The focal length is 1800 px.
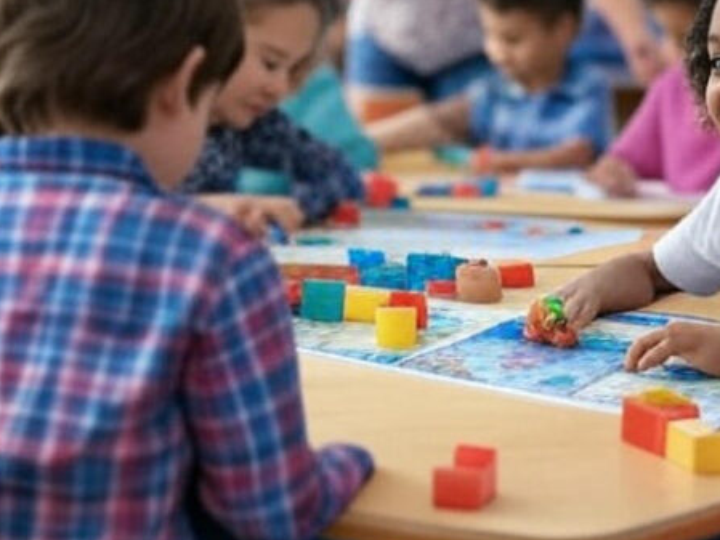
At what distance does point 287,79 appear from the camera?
9.24 ft

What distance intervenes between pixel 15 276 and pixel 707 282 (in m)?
1.08

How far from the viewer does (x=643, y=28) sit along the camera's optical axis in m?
4.34

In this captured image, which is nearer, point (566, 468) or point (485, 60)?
point (566, 468)

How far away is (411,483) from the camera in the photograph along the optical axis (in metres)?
1.30

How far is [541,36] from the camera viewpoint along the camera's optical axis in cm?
393

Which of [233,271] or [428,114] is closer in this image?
[233,271]

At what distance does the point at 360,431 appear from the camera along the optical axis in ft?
4.76

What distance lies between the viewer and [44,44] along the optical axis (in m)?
1.28

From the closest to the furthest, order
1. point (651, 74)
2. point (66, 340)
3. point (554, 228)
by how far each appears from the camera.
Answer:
point (66, 340) < point (554, 228) < point (651, 74)

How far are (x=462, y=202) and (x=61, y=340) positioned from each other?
1851 millimetres

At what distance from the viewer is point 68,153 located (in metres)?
1.27

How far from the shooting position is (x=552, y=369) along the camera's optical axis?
169cm

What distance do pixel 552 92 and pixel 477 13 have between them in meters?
0.41

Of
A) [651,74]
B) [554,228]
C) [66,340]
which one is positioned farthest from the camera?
[651,74]

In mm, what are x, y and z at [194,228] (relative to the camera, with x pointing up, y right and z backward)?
(28, -113, -1228)

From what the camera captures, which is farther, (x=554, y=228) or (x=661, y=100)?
(x=661, y=100)

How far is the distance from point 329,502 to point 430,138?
2.85 metres

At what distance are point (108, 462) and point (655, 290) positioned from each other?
40.8 inches

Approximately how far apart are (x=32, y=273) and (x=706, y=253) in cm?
105

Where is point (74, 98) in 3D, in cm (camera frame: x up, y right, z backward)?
(12, -20, -128)

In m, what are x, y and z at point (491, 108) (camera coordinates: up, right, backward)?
(0.37, 0.30, -4.07)

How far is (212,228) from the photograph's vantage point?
1.23 m
